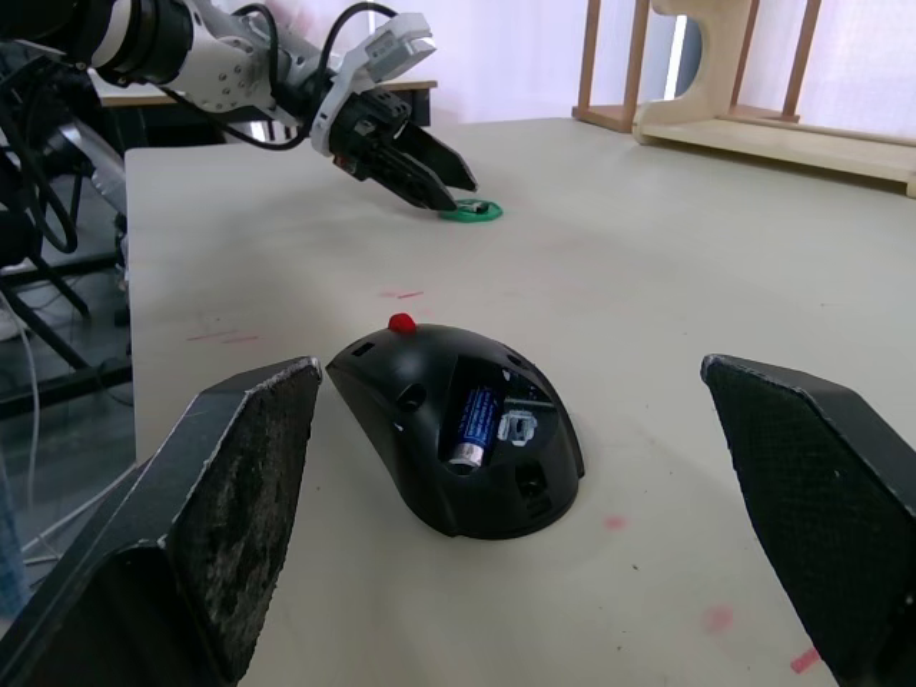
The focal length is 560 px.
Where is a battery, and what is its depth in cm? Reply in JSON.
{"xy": [481, 407], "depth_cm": 17.8}
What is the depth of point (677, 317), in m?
0.279
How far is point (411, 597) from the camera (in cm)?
14.4
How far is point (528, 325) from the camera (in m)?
0.271
